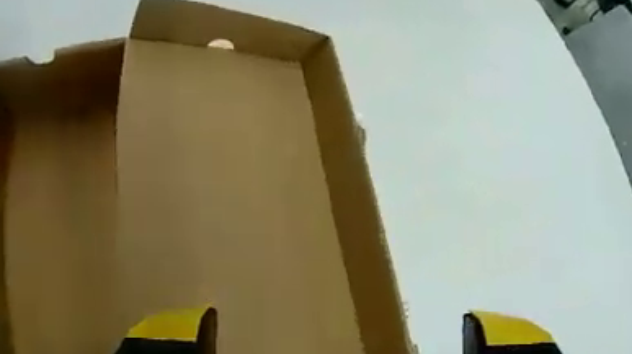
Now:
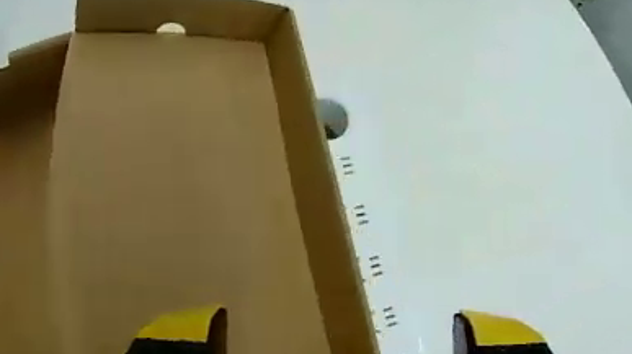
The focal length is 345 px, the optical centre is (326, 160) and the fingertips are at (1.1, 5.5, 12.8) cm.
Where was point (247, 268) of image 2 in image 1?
[287, 267]
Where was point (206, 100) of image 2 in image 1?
[255, 114]
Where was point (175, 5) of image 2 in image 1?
[228, 23]
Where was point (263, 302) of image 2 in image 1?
[301, 297]
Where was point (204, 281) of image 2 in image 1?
[247, 279]
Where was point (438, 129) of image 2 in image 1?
[440, 147]
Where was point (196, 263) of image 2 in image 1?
[243, 263]
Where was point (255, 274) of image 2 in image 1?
[294, 273]
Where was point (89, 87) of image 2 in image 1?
[146, 93]
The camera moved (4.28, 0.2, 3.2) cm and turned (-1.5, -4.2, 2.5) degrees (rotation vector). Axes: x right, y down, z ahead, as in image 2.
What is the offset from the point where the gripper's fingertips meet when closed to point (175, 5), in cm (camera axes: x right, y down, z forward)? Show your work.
Same point in image 1: (228, 23)
Lens distortion: too large to triangulate
Depth by eye ≈ 19.5 cm
Right of the camera ≈ -10.0 cm
Down from the camera ≈ -10.2 cm
Offset = (right, down, depth) − fingertips = (-10.0, -10.2, 19.5) − (1.1, 5.5, 12.8) = (-11.1, -15.7, 6.7) cm
Between the fingers? no
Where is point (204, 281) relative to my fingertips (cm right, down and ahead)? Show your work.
Same point in image 1: (247, 279)
Lens distortion: too large to triangulate
Depth by eye ≈ 16.9 cm
Right of the camera ≈ -6.5 cm
Down from the camera ≈ 6.5 cm
Offset = (right, down, depth) − fingertips = (-6.5, 6.5, 16.9) − (1.1, 5.5, 12.8) = (-7.6, 1.0, 4.1) cm
Between the fingers? no
